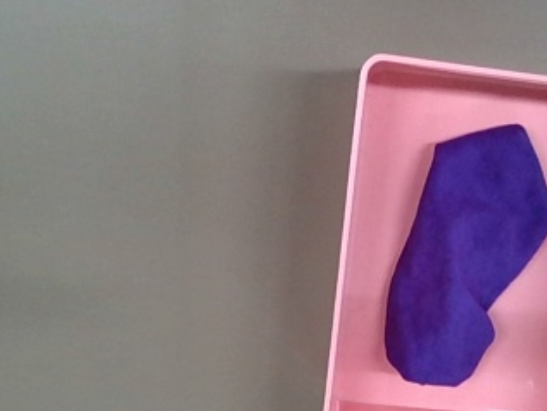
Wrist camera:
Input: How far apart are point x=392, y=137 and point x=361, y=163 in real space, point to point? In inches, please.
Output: 1.3 in
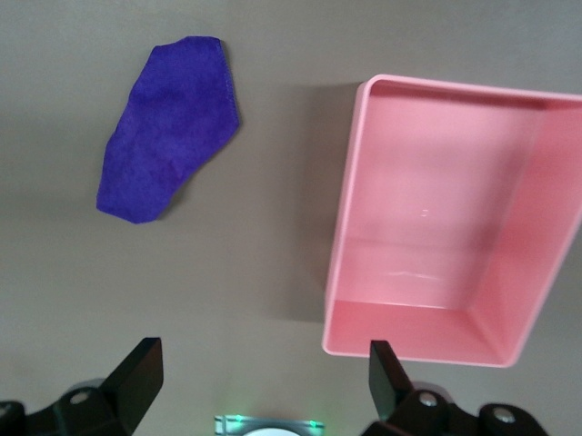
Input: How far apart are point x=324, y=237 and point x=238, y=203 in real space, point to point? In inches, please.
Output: 4.8 in
